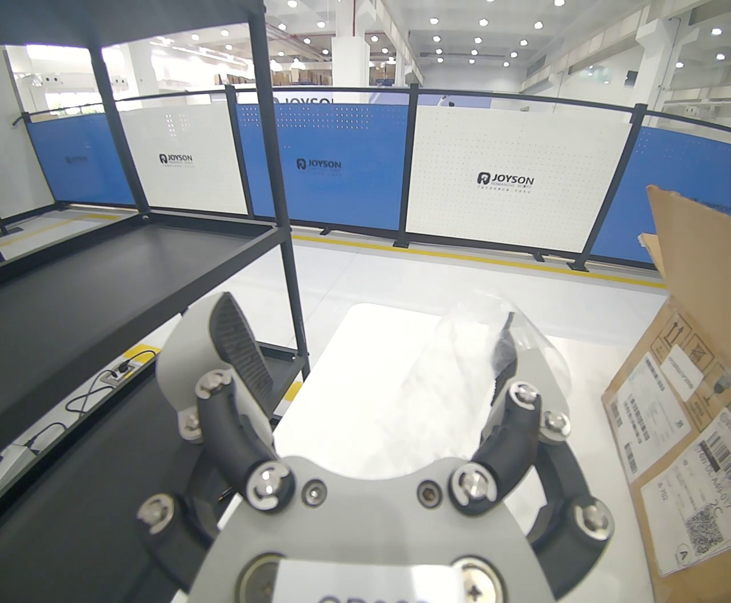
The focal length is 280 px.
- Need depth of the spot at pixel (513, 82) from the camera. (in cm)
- 438.9 centimetres.
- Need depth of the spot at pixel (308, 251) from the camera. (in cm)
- 228.6 centimetres.
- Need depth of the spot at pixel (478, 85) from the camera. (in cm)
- 447.2 centimetres.
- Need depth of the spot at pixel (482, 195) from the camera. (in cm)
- 212.2 centimetres.
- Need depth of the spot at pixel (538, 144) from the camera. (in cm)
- 186.2 centimetres.
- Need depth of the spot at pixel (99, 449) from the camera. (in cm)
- 49.9 centimetres.
